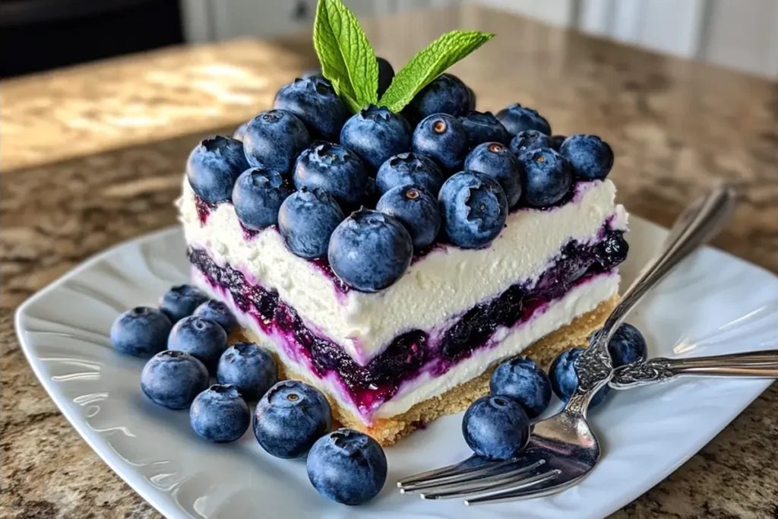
- I'm curious how wide the fresh blueberry seen at [369, 251] is.
1: 3.7 centimeters 2: 8.1 centimeters 3: 1.7 centimeters
- 3
- The slice of cheesecake seen at [419, 311] — real length?
1: 9.6 centimeters 2: 15.1 centimeters 3: 6.1 centimeters
- 1
